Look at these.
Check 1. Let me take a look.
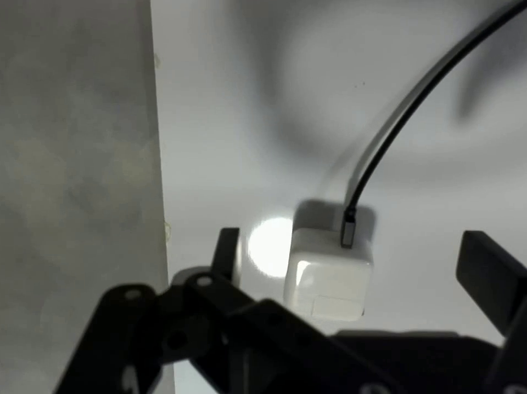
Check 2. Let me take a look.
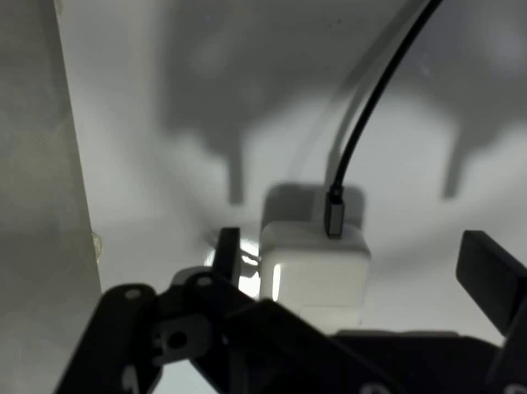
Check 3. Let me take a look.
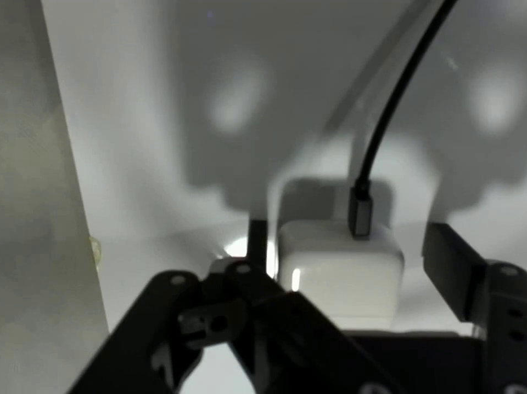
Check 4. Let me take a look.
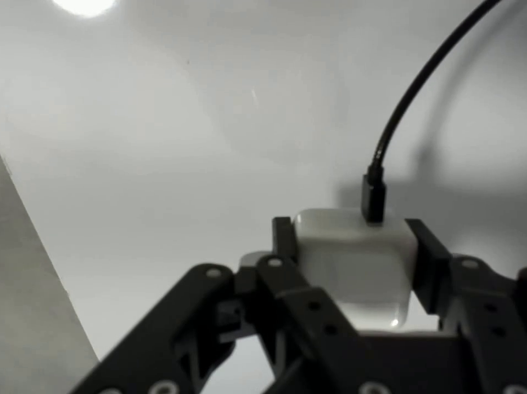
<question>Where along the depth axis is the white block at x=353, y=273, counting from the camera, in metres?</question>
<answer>0.147</answer>
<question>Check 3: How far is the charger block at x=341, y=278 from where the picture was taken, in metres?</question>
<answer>0.133</answer>
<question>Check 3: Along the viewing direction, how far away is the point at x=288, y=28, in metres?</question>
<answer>0.139</answer>
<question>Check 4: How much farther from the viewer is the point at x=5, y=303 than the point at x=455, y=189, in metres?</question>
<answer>0.078</answer>
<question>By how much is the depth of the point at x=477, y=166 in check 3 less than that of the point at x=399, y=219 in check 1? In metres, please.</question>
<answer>0.069</answer>
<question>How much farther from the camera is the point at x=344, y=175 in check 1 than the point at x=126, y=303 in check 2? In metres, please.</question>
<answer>0.115</answer>
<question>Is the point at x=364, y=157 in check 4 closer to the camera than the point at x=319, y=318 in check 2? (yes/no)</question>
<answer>No.</answer>
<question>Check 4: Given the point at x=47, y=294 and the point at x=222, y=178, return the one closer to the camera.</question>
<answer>point at x=222, y=178</answer>
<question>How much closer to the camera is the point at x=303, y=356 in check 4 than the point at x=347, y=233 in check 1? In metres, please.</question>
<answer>0.123</answer>
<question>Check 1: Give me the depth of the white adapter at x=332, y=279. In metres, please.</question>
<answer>0.209</answer>
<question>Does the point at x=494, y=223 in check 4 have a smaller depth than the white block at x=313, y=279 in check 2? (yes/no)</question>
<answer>No.</answer>
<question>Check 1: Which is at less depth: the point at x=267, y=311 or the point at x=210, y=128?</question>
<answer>point at x=267, y=311</answer>
